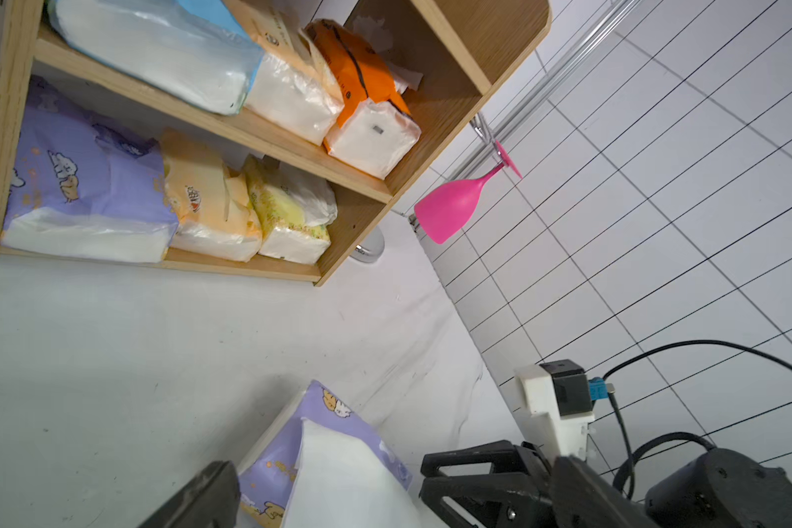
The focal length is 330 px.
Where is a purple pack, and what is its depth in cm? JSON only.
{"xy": [88, 205], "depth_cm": 24.6}
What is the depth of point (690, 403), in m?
0.594
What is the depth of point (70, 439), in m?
0.219
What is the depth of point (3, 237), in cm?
23.1
